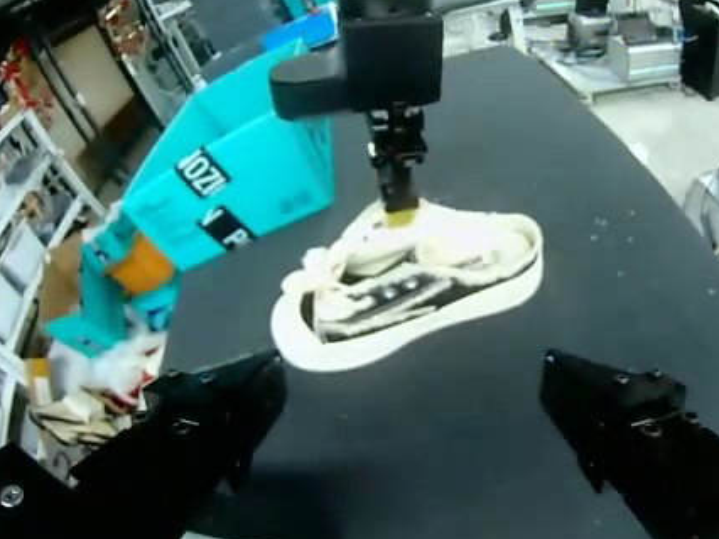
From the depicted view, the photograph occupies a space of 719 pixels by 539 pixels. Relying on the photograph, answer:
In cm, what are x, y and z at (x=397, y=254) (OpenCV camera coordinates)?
(3.1, -1.2, 29.2)

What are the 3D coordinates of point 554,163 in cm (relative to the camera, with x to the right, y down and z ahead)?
(23.7, -12.8, 37.6)

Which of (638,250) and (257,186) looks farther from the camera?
(257,186)

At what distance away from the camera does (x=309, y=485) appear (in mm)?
276

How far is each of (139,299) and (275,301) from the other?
150.2 centimetres

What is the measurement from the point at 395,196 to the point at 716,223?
104.6 centimetres

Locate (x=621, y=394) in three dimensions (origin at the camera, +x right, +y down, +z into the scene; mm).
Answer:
(56, 30, 59)

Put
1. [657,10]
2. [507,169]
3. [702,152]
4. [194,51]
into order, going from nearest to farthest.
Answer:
[507,169], [702,152], [657,10], [194,51]

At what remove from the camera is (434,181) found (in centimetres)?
43.5

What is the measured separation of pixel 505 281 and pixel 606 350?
108mm

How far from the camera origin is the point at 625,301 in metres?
0.25

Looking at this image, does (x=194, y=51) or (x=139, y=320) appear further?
(x=194, y=51)

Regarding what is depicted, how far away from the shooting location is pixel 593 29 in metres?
1.49

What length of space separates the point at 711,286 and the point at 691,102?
1990mm

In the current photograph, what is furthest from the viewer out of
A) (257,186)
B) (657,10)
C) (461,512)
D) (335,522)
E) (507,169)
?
(657,10)

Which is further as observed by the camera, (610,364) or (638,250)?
(638,250)

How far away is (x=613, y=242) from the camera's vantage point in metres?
0.29

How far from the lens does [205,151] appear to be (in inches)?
15.42

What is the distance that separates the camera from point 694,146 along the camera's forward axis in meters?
1.03

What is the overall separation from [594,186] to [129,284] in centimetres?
183.2

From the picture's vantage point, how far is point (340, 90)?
0.671ft

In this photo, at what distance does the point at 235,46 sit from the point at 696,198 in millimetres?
2026

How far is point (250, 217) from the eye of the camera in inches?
18.73
